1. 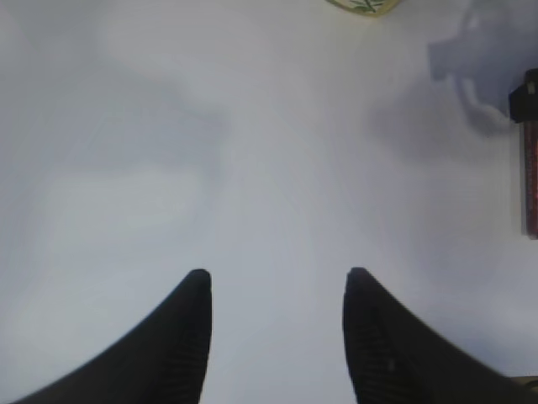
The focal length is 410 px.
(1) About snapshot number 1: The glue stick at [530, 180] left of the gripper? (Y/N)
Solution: N.
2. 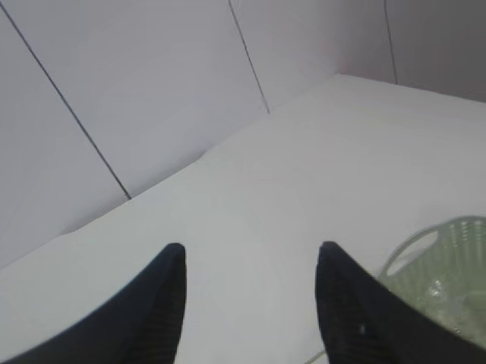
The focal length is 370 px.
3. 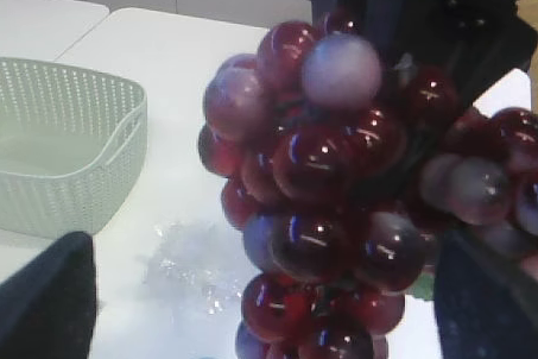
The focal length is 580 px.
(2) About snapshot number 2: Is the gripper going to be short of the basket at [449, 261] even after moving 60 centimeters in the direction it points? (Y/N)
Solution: N.
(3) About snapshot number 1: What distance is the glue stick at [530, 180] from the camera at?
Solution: Approximately 32.2 centimeters.
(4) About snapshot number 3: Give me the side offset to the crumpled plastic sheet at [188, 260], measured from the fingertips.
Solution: 6.2 centimeters left.
